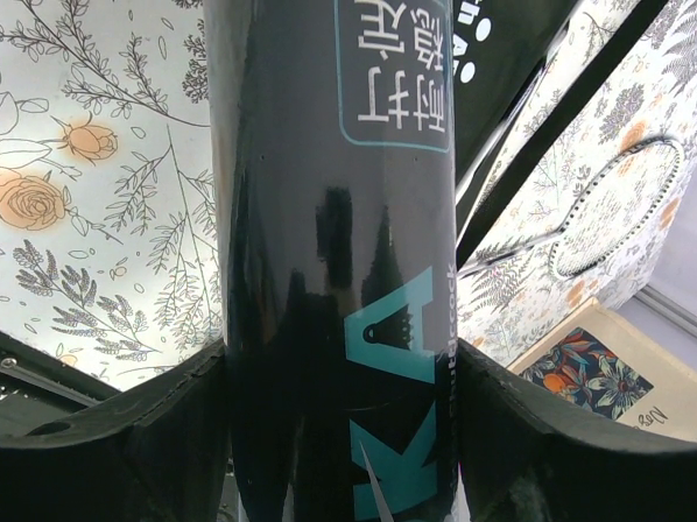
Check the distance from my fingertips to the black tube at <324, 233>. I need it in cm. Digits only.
6.0
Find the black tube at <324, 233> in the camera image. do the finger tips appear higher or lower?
lower
